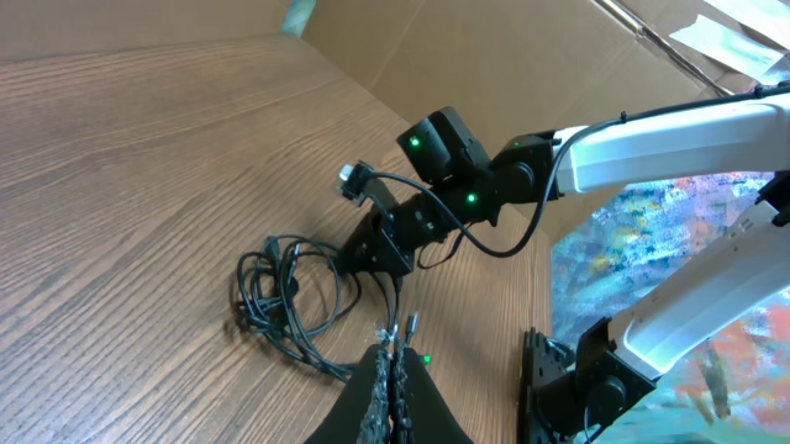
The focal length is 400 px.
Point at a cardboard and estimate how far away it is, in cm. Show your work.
Position in the image: (538, 67)
Edges: (352, 77), (690, 77)
Apparent size = 690 - 352 = 338 px
Physical size ≈ 70.2 cm
Distance from the camera = focal length * physical size / apparent size = 400 * 70.2 / 338 = 83.1 cm
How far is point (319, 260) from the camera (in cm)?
50.8
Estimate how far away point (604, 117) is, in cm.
82.9
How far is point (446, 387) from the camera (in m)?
0.485
